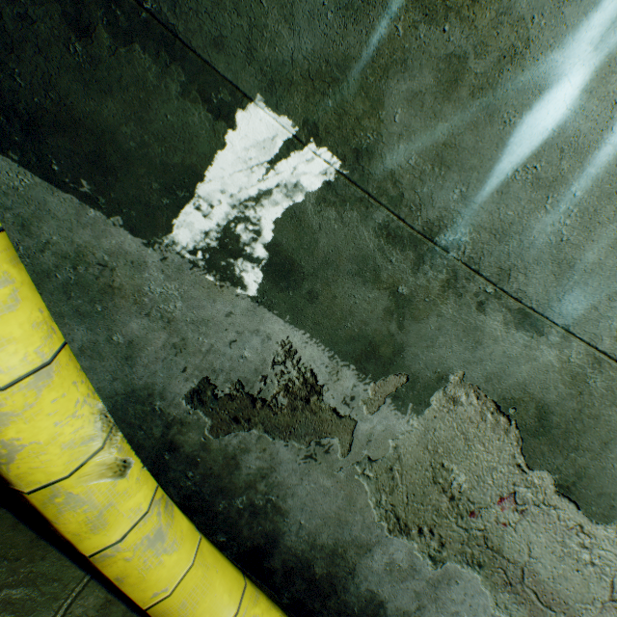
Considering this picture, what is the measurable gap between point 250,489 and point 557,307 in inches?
87.4

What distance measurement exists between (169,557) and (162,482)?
609mm

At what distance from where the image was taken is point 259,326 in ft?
6.49

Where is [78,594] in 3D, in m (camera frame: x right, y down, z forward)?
(-1.34, 1.67, 1.80)

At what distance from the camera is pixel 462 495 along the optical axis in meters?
1.88

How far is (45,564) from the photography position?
181cm

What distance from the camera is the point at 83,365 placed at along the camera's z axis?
1.93 meters

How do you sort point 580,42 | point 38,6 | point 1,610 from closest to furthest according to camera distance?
point 580,42, point 38,6, point 1,610

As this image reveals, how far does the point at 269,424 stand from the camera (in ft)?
6.88

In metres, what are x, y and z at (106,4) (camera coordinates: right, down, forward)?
(-0.94, -1.41, 1.43)

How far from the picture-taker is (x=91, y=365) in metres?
1.94

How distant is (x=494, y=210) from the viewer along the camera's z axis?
5.47 ft

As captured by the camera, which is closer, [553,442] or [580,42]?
[580,42]

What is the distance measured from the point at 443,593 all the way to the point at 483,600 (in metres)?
0.21

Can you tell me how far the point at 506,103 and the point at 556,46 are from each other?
24cm

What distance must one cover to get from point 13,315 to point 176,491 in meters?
1.67

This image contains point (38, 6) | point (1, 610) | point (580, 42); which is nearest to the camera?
point (580, 42)

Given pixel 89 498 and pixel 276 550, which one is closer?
pixel 89 498

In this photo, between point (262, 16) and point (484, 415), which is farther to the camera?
point (484, 415)

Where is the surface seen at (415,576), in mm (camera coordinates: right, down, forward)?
(666, 1679, 1930)

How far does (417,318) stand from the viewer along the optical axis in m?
1.90

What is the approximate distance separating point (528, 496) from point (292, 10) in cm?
283

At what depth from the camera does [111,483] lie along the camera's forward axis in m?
1.41
